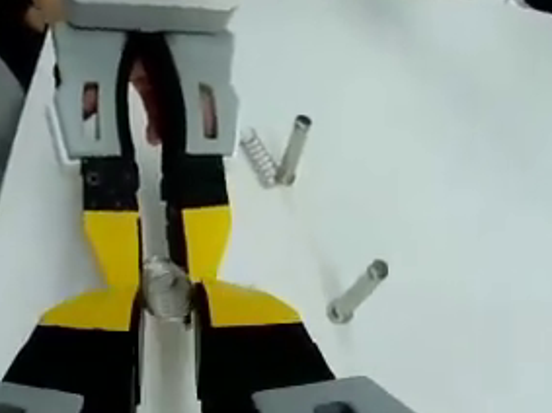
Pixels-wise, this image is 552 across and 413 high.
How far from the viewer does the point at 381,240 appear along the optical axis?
0.30 meters

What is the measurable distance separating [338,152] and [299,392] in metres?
0.30

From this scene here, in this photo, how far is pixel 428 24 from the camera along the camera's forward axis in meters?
0.58

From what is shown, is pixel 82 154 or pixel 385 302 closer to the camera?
pixel 82 154

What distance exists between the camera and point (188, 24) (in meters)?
0.16

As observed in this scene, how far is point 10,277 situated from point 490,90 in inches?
22.12

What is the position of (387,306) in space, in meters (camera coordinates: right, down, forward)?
(0.077, 0.069, 0.270)

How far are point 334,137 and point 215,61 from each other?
0.21 meters

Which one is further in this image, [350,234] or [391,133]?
[391,133]

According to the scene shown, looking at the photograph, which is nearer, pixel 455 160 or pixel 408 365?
pixel 408 365

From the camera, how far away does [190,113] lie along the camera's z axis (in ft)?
0.55

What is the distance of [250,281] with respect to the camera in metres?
0.26

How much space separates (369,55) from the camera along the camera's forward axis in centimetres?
47.8

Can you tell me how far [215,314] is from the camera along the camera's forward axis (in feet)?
0.33

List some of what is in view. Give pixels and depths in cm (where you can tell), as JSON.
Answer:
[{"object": "upright pin", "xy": [295, 149], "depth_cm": 29.2}, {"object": "metal pin", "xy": [162, 285]}, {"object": "loose spring", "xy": [256, 156], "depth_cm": 32.7}]

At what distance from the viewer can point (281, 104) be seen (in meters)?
0.38

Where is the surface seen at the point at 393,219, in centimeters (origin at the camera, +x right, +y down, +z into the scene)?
(9.3, 1.3, 31.9)

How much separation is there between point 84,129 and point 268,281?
0.16 m
